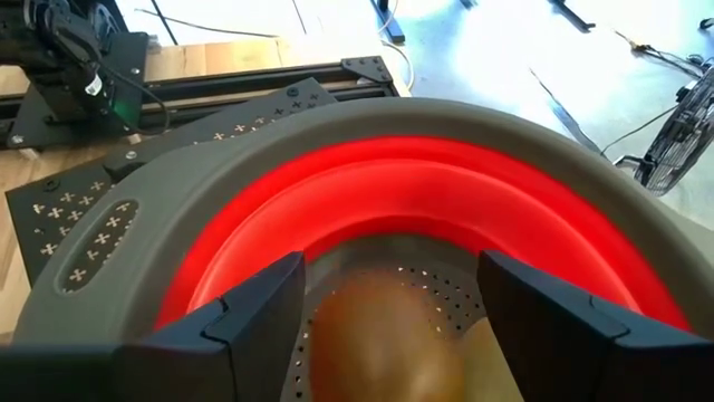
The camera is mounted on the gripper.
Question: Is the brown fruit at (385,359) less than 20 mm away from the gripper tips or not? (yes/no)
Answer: No

